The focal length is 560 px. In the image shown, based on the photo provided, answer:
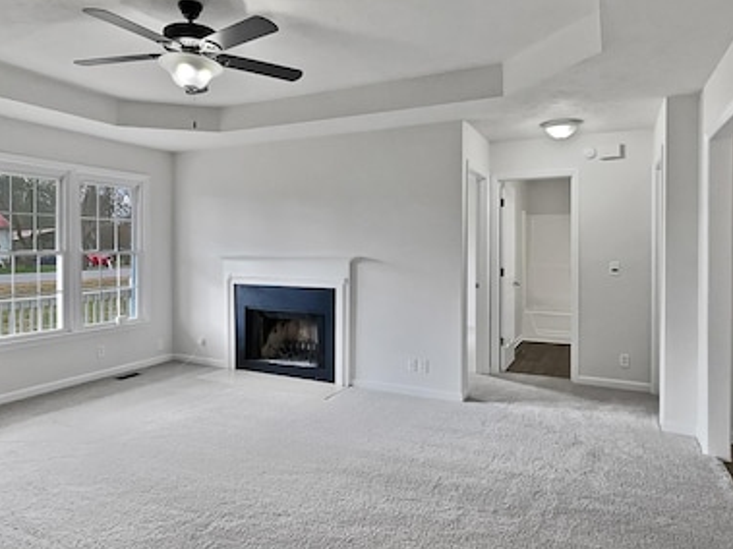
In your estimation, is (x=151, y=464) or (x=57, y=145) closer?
(x=151, y=464)

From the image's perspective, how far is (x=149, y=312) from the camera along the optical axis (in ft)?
20.8

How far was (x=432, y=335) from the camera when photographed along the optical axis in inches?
204

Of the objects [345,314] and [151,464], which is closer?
[151,464]

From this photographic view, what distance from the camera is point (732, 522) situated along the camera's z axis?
2.97 meters

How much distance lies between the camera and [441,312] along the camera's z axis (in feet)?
16.9

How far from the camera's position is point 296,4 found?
3.13 meters

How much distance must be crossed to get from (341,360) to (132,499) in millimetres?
2715

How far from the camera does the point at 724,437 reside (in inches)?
152

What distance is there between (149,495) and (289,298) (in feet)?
9.67

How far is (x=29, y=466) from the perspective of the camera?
3445 millimetres

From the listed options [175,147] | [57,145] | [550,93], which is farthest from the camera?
[175,147]

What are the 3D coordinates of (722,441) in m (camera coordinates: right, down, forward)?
(2.31, 1.09, 3.87)

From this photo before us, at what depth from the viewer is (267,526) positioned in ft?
9.19

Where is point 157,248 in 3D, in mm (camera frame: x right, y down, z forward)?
(-2423, -310, 6384)

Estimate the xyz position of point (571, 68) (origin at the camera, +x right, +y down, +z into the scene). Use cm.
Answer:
(128, -130, 358)

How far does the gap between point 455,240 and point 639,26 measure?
242 cm

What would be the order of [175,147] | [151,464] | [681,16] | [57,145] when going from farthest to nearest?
[175,147] > [57,145] > [151,464] > [681,16]

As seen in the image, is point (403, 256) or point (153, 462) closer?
point (153, 462)

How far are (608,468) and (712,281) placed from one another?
1.40 meters

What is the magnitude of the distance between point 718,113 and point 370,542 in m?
3.13

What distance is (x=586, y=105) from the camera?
4515 mm

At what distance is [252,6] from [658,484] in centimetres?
361
